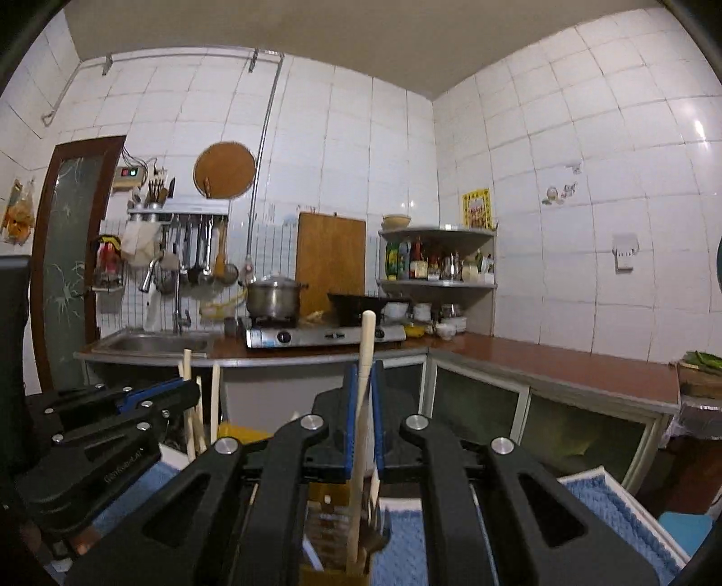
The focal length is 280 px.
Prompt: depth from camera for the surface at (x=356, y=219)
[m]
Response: 1.687

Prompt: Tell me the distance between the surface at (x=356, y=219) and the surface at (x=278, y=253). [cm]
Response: 53.0

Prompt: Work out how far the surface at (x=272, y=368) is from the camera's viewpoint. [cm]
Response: 99.1

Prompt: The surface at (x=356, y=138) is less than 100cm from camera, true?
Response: No.

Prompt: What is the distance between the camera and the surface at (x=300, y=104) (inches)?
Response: 58.5

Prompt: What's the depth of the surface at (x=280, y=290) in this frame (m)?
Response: 1.121

